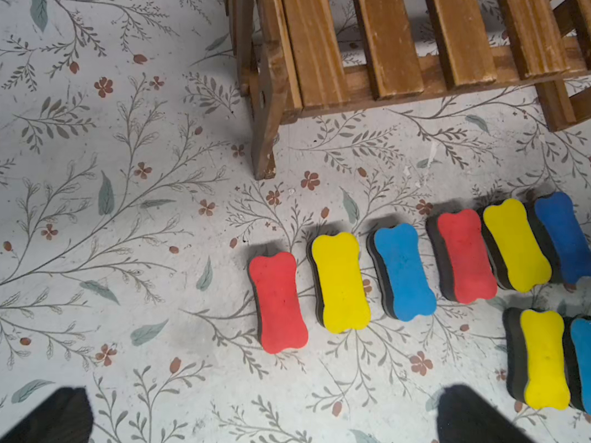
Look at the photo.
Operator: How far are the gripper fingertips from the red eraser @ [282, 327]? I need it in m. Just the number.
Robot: 0.193
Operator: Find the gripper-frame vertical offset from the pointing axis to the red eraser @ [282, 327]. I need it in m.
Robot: down 0.124
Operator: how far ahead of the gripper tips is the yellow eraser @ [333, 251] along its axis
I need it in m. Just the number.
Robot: 0.183
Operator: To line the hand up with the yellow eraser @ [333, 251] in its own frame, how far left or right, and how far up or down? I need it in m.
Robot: right 0.061, down 0.084
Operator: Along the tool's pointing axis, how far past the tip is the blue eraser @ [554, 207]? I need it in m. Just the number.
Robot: 0.213
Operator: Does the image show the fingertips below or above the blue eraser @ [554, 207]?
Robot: below
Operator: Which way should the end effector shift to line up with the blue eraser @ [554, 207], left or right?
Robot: right
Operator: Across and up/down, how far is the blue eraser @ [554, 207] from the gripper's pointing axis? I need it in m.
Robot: right 0.251, down 0.063
